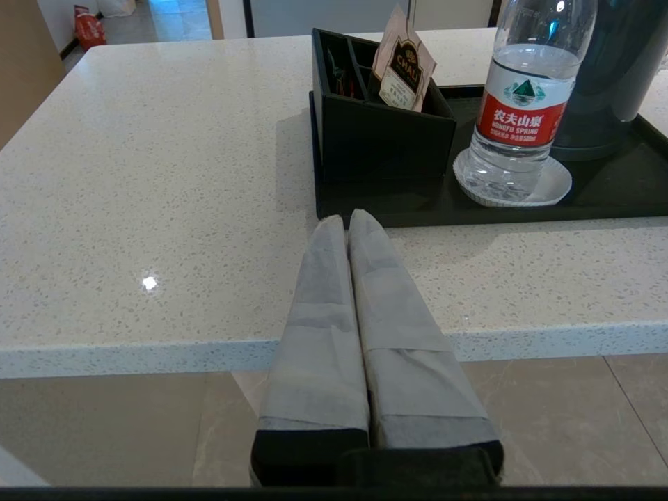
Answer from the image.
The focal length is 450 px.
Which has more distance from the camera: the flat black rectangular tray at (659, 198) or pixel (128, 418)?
pixel (128, 418)
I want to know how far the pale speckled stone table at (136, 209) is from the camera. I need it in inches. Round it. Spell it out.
sixteen inches
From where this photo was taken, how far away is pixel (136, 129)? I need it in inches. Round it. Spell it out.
twenty inches
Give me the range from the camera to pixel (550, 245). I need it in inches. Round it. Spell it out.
fifteen inches
